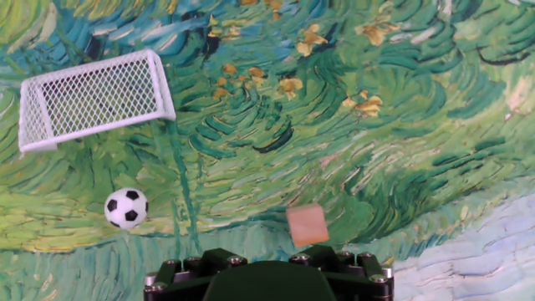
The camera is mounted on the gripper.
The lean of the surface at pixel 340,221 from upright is 90 deg.
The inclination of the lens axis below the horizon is 87 deg.
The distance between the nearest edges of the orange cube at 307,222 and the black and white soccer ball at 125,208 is 12.1 cm.
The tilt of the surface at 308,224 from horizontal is 6 deg.
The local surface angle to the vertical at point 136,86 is 66 deg.
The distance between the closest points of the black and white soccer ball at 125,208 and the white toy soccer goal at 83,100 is 4.9 cm.
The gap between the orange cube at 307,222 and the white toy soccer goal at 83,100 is 12.9 cm.
